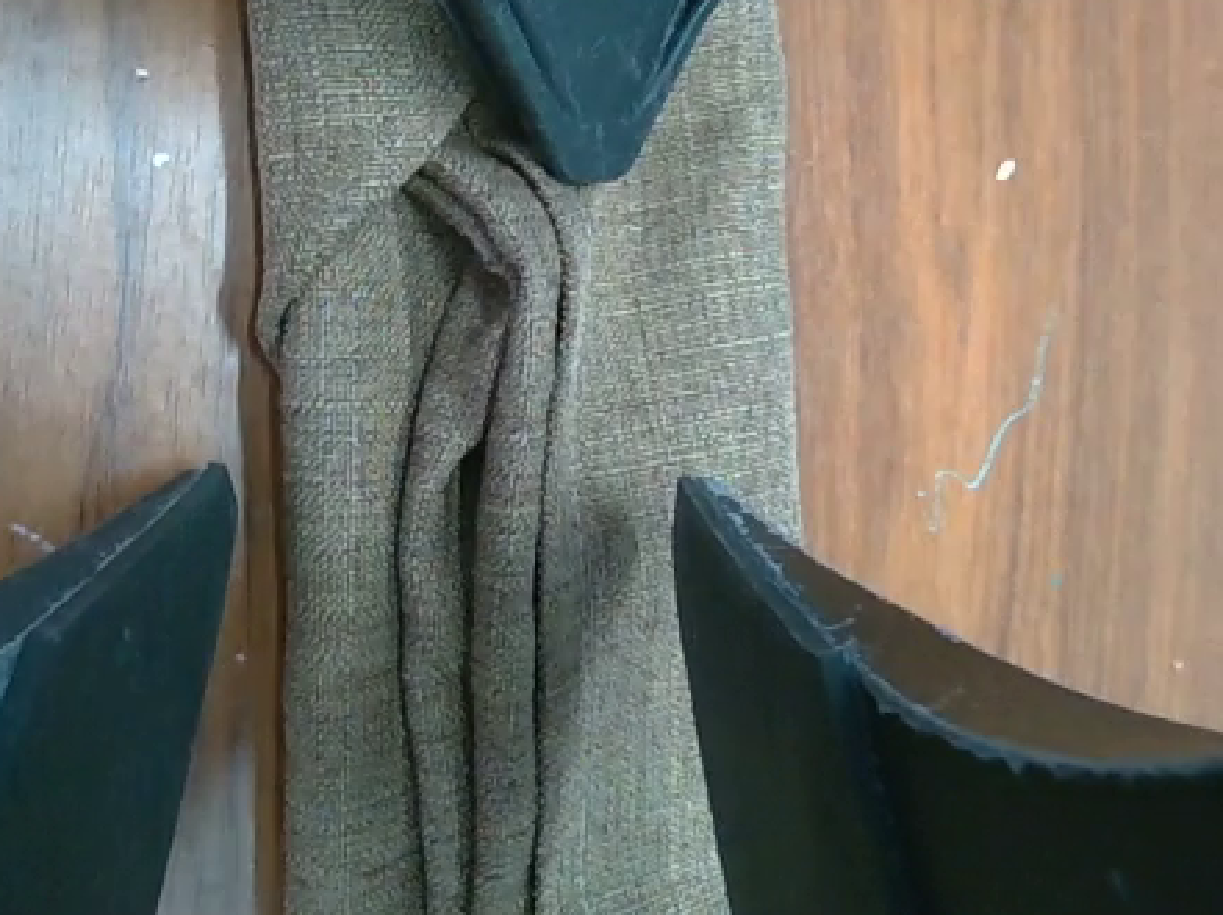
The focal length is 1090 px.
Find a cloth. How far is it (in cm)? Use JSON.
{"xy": [506, 347], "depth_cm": 14.7}
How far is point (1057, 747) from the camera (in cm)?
6.3
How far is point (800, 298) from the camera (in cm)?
20.4
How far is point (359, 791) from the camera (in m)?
0.151
